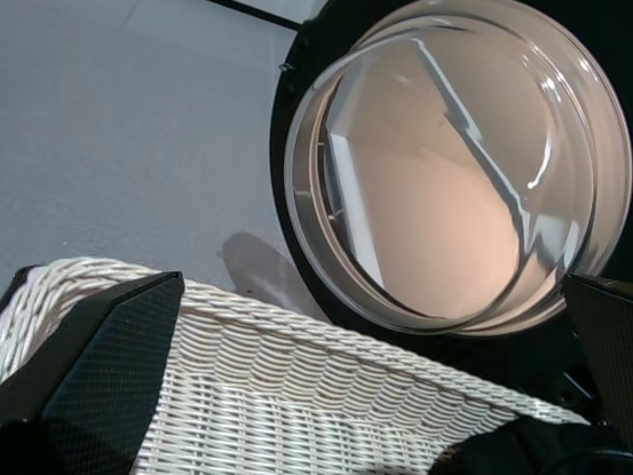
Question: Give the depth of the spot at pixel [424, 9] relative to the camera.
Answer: 33.8 cm

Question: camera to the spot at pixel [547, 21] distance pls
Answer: 28.2 cm

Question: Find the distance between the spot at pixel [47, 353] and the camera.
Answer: 7.2 cm

